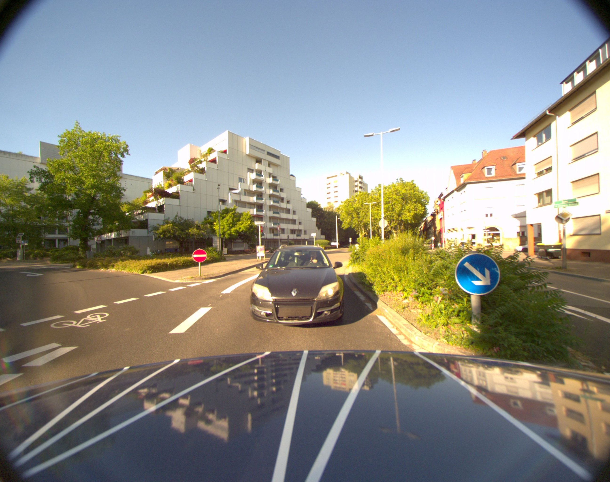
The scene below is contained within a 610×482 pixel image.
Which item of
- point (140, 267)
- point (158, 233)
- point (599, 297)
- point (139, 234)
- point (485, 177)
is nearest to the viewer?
point (599, 297)

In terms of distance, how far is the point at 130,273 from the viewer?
12.3 m

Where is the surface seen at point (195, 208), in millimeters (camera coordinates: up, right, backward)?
(6575, -20640, -39997)

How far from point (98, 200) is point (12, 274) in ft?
63.0

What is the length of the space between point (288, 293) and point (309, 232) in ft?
208

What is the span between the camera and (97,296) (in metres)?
7.25

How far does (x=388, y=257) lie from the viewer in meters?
6.18

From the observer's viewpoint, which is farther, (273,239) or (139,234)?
(273,239)

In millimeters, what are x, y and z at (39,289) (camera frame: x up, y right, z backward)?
(-1888, -10994, -8835)

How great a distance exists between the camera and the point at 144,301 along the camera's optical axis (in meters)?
6.45

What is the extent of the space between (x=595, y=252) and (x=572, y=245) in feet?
6.39

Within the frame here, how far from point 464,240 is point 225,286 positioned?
43327mm

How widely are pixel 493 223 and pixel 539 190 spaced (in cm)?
1835

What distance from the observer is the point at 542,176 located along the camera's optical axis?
19.1 meters

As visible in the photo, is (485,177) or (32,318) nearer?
(32,318)

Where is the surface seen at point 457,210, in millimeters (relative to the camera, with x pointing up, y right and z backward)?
(6285, 28934, -40916)

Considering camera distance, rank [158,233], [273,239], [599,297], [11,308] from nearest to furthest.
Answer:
[11,308]
[599,297]
[158,233]
[273,239]

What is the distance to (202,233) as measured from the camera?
33376mm

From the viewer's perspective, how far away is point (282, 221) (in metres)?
58.0

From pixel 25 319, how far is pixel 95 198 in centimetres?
3119

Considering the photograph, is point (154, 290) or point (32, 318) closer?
point (32, 318)

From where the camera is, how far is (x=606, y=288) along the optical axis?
795cm

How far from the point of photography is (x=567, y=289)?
7.79 metres
